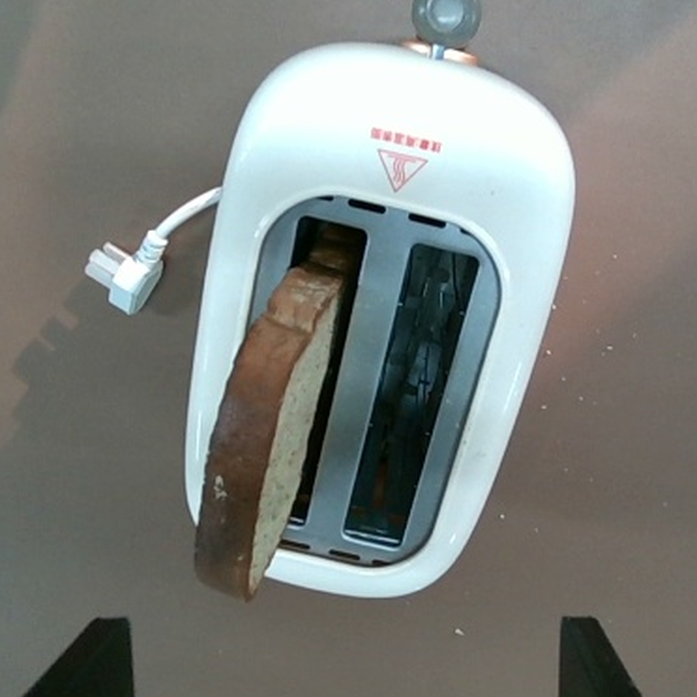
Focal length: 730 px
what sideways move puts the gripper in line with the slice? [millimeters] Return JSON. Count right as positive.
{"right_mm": -23}
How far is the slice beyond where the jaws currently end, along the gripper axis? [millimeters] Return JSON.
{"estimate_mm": 55}
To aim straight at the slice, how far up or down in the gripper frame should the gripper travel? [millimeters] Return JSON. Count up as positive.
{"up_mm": 55}
